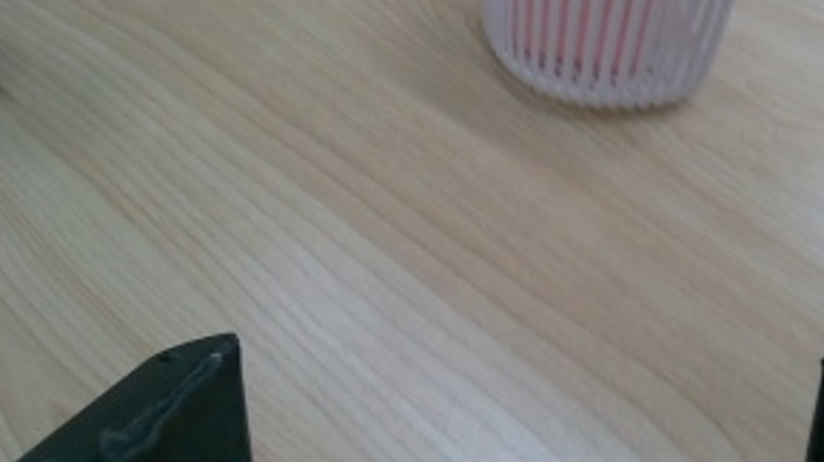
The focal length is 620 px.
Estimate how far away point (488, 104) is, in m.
0.263
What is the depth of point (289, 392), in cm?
19.3
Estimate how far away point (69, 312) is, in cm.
21.0
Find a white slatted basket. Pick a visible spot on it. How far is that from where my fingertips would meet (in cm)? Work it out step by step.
Where the fingertips would meet: at (521, 357), depth ≈ 11.2 cm
White slatted basket: at (608, 44), depth ≈ 22.4 cm
Forward = object depth - fingertip depth = 22.4 - 11.2 = 11.2 cm
Right of the fingertips ≈ 4.1 cm
Down from the fingertips ≈ -10.7 cm
Total distance = √(forward² + right² + down²) = √(11.2² + 4.1² + (-10.7)²) = 16.0 cm
